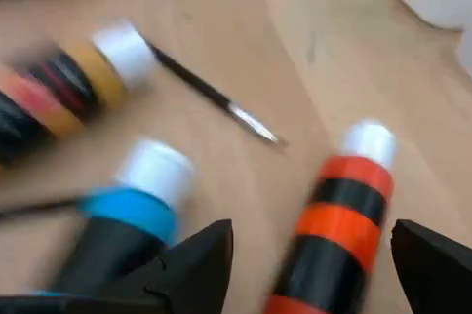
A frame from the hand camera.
(1) From the camera's angle, does the red bottle at pixel (x=333, y=243) head right if it's pushed away from the blue bottle at pixel (x=134, y=211)?
Solution: yes
(2) Would the blue bottle at pixel (x=134, y=211) get closer to the centre if the camera's view shifted left?
Solution: yes
(3) If every pixel's x were replaced by width minus x, which side would the red bottle at pixel (x=333, y=243) land on, right or left?
Solution: left
